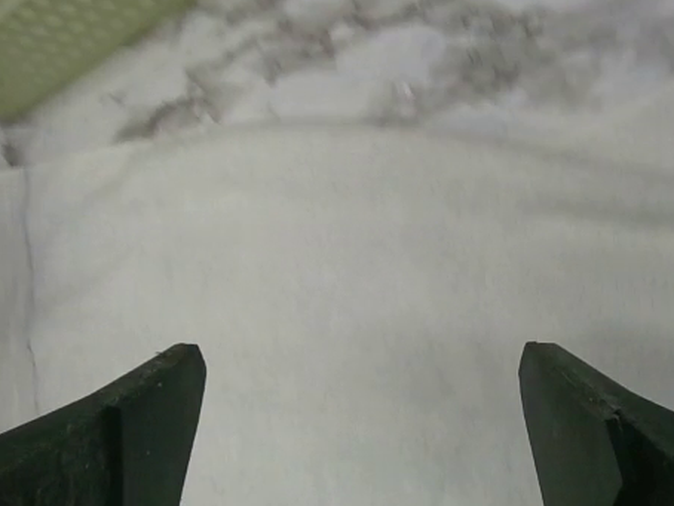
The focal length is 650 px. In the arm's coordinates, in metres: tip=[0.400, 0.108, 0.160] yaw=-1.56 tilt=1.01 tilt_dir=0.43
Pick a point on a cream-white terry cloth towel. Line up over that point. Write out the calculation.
Cream-white terry cloth towel: pixel (358, 255)
Where the gripper would land: (561, 319)
Offset right in the picture ≈ -0.104 m
Offset up in the picture ≈ 0.029 m
Picture right, in the arm's axes = (cos(yaw), sin(yaw)) = (cos(-1.56), sin(-1.56)) = (0.011, -1.000)
Picture up, in the arm's axes = (-sin(yaw), cos(yaw)) = (1.000, 0.011)
Move = offset right * picture right + offset up * picture up = -0.104 * (0.011, -1.000) + 0.029 * (1.000, 0.011) = (0.028, 0.104) m
Goal = tip + move = (0.400, 0.108) + (0.028, 0.104) = (0.428, 0.212) m
Distance to move = sqrt(0.028^2 + 0.104^2) = 0.108 m
Lined up before the move (within 0.02 m)? 0.108 >= 0.02, so no
